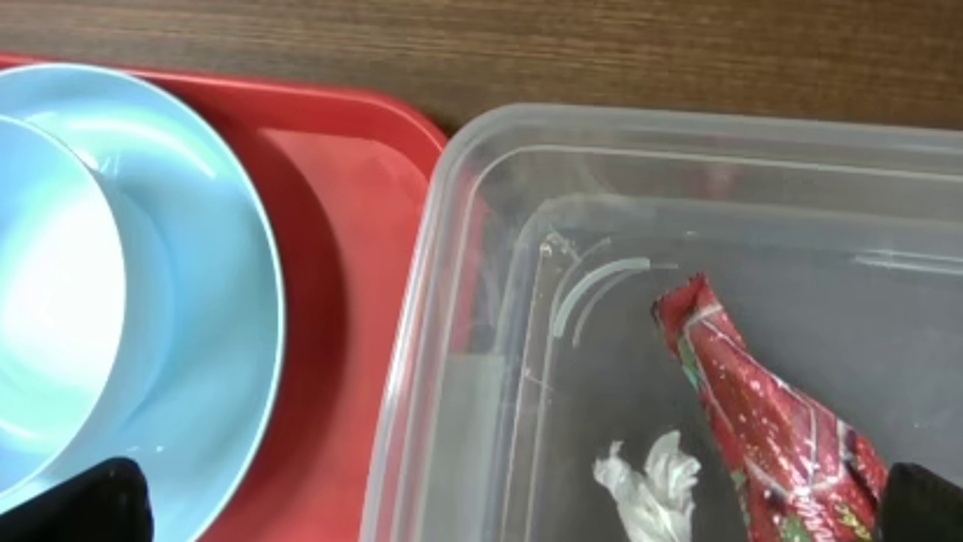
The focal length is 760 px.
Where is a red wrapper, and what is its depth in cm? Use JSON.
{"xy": [807, 468], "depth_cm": 21.3}
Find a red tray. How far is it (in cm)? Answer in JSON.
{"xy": [340, 150], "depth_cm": 26.6}
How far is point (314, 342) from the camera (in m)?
0.26
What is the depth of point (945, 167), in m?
0.15
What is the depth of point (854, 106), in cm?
24.9
